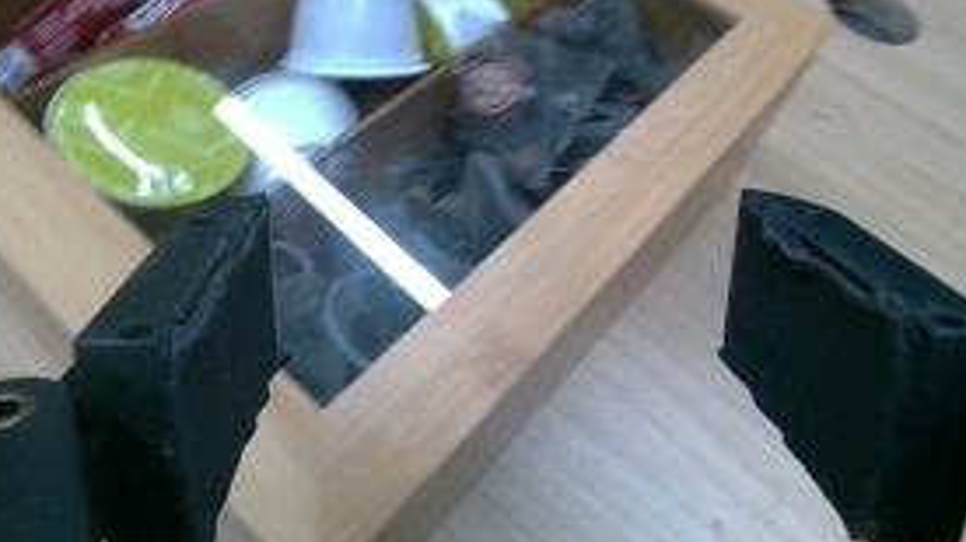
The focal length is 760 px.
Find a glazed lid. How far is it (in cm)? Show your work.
Position in the image: (134, 131)
Edge pixels: (67, 160), (213, 112)
Size in the image = sqrt((213 - 67)^2 + (160 - 112)^2) = 154 px
Real size ≈ 4.1 cm
Distance = focal length * real size / size in the image = 760 * 4.1 / 154 = 20.2 cm
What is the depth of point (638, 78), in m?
0.25
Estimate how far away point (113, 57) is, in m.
0.22
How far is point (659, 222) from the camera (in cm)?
19.6
